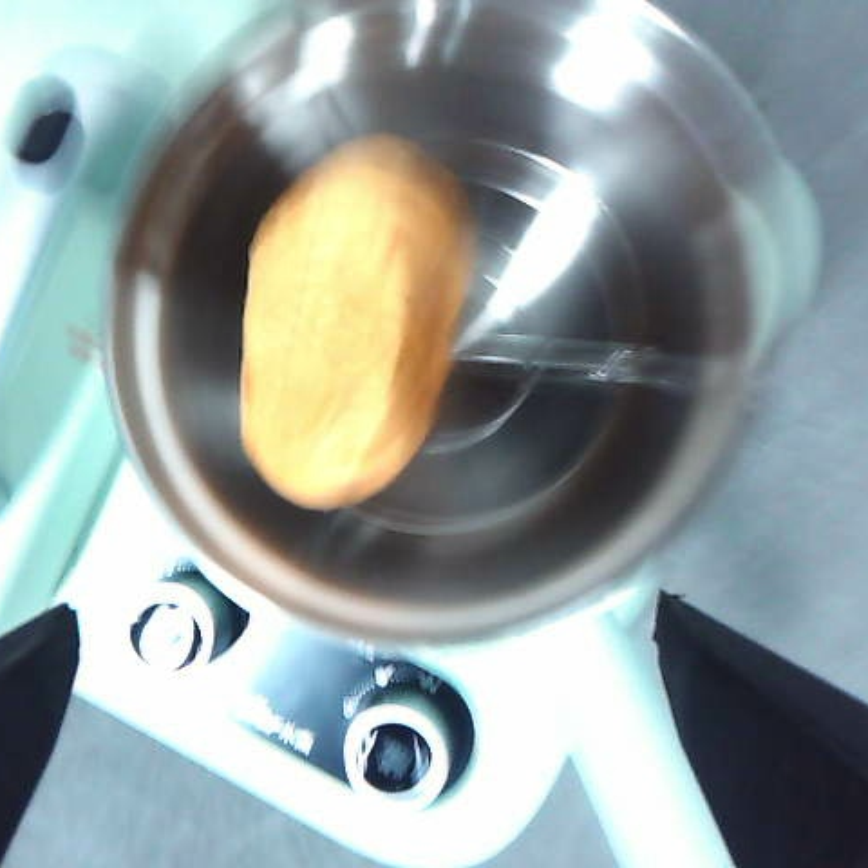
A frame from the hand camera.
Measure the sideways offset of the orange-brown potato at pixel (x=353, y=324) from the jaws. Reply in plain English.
Centering the tool tip on the orange-brown potato at pixel (x=353, y=324) calls for a sideways translation of 0.4 centimeters left.

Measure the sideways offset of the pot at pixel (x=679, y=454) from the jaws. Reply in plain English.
Centering the tool tip on the pot at pixel (x=679, y=454) calls for a sideways translation of 7.0 centimeters right.

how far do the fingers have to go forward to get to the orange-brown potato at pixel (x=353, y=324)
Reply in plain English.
The forward distance from the fingertips along the tool axis to the orange-brown potato at pixel (x=353, y=324) is 8.6 centimeters.

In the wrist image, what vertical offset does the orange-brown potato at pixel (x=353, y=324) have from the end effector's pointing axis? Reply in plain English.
In the end effector frame, the vertical misalignment between the approach axis and the orange-brown potato at pixel (x=353, y=324) is 2.6 centimeters up.

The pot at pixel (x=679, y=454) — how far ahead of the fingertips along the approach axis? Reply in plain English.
In the gripper's forward direction, the gap from the tips to the pot at pixel (x=679, y=454) measures 6.7 centimeters.

